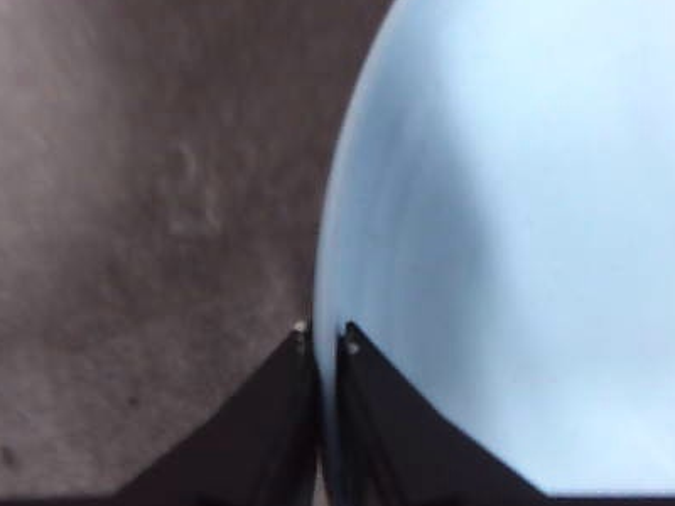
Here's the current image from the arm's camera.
I want to know how far pixel (107, 449) is from the camera. Answer in m.
Answer:
0.180
Taking depth into account, what's the distance between pixel (542, 22) and pixel (561, 417), in m?
Answer:
0.086
What's the camera's distance to pixel (127, 46), in m?
Answer:
0.192
Checking: how far is pixel (542, 22) from my camera right now, in m?
Answer:
0.166
Depth to pixel (502, 344), please. Answer in m.
Answer:
0.168
So how far away from us is pixel (434, 174) in this picture, in m?
Answer:
0.160
Please give distance of pixel (127, 46) from pixel (434, 174). Answer in m.
Answer:
0.088
Measure pixel (93, 265) to pixel (107, 449), straight line. Answer in m.
Answer:
0.043
